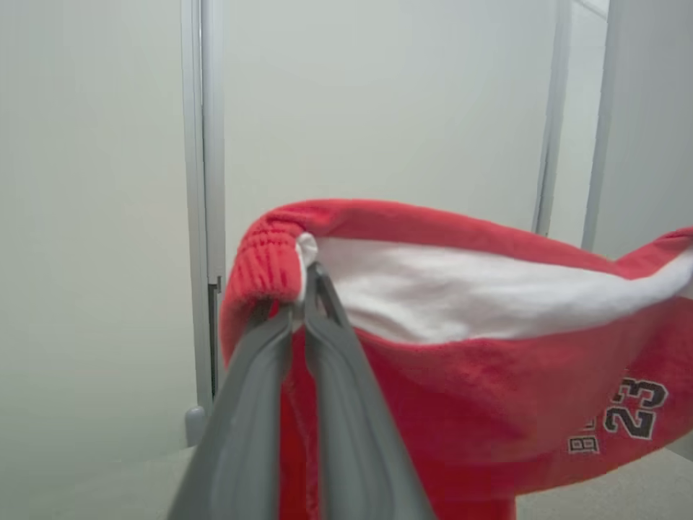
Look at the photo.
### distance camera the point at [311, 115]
27.5 in

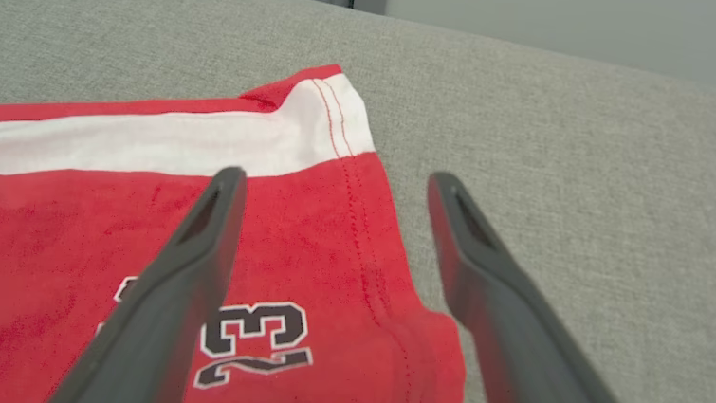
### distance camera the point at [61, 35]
8.7 in

